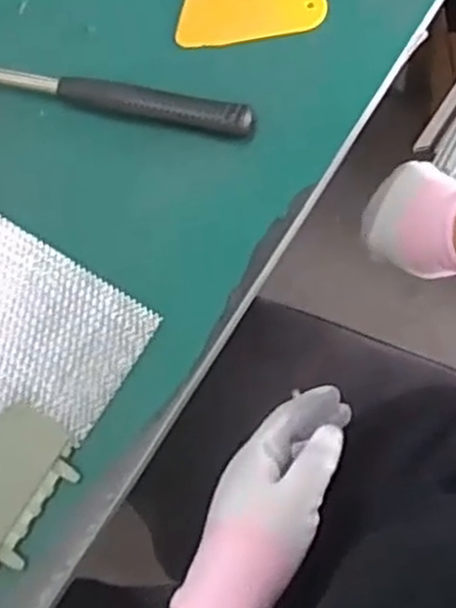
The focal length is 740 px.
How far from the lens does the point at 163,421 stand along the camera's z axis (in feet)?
1.565

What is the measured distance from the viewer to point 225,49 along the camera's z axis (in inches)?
19.87

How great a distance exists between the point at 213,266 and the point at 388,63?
0.183 m

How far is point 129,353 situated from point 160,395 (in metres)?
0.032

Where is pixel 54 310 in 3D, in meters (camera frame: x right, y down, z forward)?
(-0.107, 0.001, 0.490)

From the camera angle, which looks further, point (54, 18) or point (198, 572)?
point (54, 18)

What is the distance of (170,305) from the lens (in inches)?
19.13

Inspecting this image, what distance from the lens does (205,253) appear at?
486 millimetres

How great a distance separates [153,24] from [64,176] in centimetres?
12.6

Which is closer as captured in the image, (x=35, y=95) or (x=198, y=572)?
(x=198, y=572)

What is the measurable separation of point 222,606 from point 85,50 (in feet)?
1.186

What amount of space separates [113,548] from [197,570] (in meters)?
0.260

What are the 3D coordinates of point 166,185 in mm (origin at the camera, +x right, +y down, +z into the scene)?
(-40, -79, 494)

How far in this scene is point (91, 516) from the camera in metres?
0.471

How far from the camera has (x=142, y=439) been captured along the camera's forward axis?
0.476 meters

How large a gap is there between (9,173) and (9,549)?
8.90 inches

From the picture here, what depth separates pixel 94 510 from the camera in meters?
0.471

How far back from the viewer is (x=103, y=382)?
1.582ft

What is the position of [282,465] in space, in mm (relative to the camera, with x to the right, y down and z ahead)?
(36, 97, 485)

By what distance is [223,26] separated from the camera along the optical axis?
0.507m
